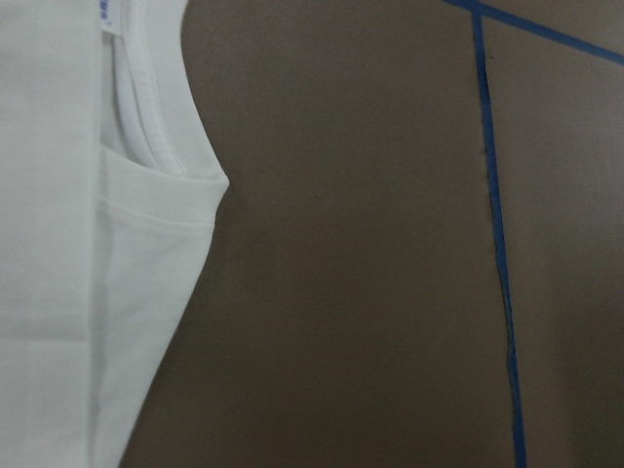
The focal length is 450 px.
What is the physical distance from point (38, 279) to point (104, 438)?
7.0 cm

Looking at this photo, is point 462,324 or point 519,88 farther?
point 519,88

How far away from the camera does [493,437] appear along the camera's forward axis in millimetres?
281

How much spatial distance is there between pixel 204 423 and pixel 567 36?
41.3 centimetres

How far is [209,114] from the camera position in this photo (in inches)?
8.92

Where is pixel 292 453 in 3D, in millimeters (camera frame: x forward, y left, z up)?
(220, 10, -108)

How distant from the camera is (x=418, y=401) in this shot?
259 mm

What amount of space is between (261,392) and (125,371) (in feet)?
0.209

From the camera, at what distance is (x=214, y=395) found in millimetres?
208

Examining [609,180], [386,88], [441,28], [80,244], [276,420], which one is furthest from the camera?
[609,180]

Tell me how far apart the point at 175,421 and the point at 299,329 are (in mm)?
72

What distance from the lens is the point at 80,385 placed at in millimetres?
181

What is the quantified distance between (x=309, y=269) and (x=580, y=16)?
1.180 feet

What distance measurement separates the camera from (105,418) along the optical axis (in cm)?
18.5

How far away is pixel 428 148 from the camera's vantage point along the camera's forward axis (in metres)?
0.292

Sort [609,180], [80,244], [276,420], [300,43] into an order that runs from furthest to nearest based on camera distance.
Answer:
1. [609,180]
2. [300,43]
3. [276,420]
4. [80,244]

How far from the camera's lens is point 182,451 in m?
0.198

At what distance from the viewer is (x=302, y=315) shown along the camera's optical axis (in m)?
0.234

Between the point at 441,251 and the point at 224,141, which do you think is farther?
the point at 441,251

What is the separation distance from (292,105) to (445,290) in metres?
0.145

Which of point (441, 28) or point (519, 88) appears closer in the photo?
point (441, 28)

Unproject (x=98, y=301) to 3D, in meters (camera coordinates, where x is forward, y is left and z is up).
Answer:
(0.190, 0.090, -0.029)

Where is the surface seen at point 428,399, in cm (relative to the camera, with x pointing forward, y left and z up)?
(26.2, -6.7, -9.7)
